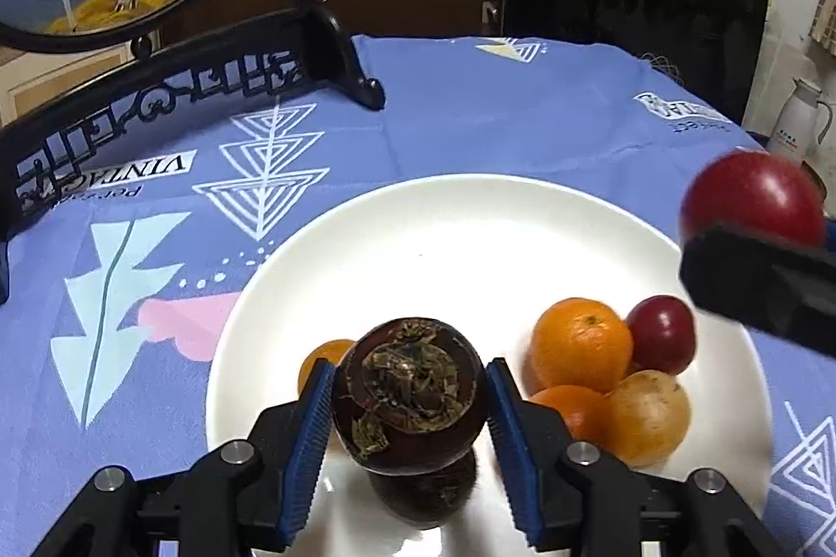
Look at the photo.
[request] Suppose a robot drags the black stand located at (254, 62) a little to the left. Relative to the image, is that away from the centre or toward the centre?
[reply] Away from the centre.
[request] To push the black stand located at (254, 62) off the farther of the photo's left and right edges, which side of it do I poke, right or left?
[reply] Left.
